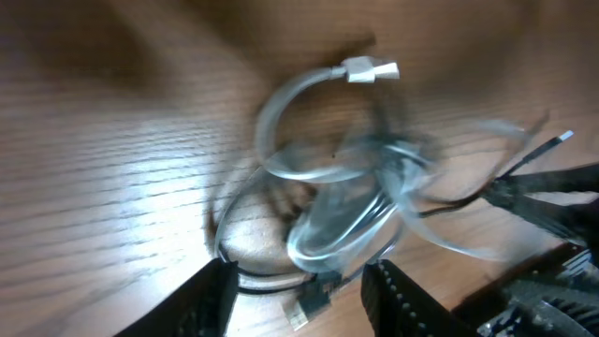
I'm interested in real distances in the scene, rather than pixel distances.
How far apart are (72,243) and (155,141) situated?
6.1 centimetres

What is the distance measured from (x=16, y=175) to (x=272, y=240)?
0.128m

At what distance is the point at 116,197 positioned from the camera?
140 millimetres

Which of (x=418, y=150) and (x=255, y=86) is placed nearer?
(x=255, y=86)

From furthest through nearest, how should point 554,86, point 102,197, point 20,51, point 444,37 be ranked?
point 554,86
point 444,37
point 102,197
point 20,51

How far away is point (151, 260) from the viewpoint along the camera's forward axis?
6.30 inches

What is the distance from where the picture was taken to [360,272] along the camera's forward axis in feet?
0.819

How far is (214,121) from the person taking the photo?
0.485ft

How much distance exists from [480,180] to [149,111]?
0.281 m

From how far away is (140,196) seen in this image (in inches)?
5.71

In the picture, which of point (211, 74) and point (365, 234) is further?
point (365, 234)

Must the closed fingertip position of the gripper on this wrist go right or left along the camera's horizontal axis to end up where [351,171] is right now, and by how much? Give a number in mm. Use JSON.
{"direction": "right", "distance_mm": 34}

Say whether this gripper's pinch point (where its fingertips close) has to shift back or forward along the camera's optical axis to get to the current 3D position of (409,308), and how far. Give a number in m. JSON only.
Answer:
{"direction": "back", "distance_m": 0.027}

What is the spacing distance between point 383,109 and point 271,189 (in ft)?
0.287

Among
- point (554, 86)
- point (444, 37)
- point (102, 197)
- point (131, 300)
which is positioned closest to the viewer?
point (102, 197)

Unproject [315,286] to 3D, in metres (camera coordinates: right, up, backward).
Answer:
(0.011, -0.089, -0.230)

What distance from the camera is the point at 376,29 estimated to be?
0.170m

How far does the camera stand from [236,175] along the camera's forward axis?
165 millimetres

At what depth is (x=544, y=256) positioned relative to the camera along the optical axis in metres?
0.450

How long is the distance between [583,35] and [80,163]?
1.292 ft

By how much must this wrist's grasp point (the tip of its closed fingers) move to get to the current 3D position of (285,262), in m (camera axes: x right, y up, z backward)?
(-0.010, -0.030, -0.111)

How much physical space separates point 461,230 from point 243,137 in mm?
252

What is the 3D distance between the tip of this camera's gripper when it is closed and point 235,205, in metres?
0.085

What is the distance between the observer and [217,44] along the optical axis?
135 millimetres

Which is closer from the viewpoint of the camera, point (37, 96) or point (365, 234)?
point (37, 96)

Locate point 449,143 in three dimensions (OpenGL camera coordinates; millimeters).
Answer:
(118, 20, -240)

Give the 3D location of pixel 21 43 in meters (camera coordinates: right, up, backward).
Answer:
(-0.098, 0.044, -0.106)
